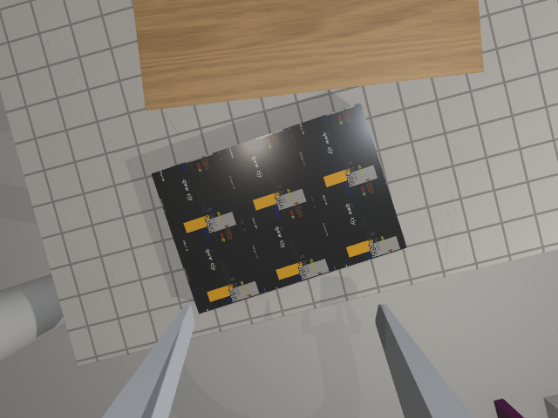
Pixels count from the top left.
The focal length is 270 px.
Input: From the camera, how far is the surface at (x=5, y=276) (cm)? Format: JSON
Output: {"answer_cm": 126.3}
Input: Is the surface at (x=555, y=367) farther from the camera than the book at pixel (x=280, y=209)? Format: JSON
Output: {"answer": true}
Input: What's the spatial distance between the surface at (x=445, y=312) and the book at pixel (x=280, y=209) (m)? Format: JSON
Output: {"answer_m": 1.269}
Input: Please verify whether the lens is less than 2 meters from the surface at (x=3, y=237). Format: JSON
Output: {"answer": true}
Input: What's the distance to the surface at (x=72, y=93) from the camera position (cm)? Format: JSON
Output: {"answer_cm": 33.0}
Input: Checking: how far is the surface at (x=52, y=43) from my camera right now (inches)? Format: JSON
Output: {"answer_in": 12.9}
